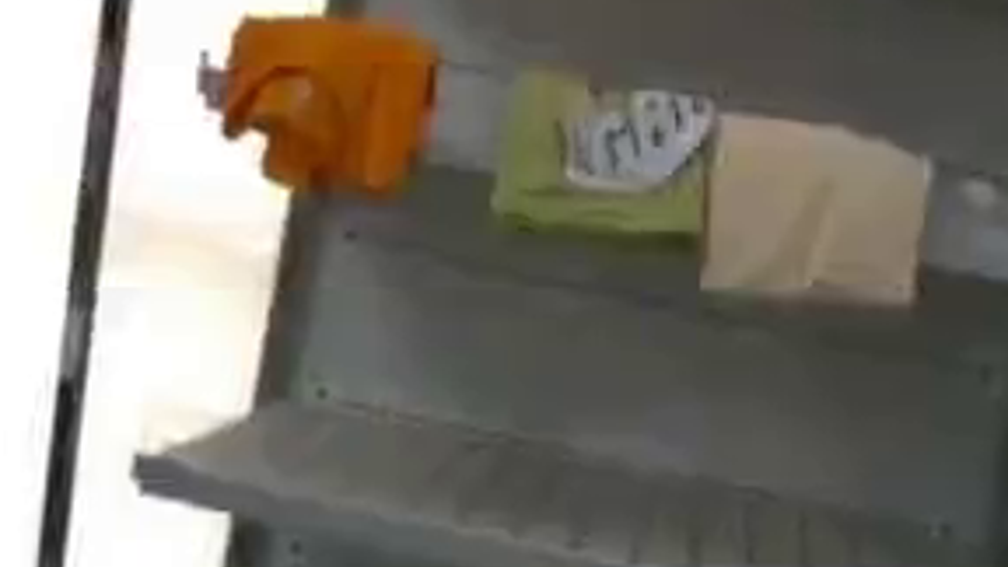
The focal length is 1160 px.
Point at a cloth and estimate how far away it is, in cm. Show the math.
Pixel: (334, 78)
Edges: (227, 93), (425, 118)
Span in pixels = √((425 − 227)² + (118 − 93)²) = 200 px
Actual span ≈ 17.8 cm
Depth = focal length × actual span ÷ span in pixels = 1160 × 17.8 ÷ 200 = 103.2 cm
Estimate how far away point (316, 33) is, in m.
1.019
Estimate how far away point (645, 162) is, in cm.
101.5
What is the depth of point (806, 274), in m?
1.021
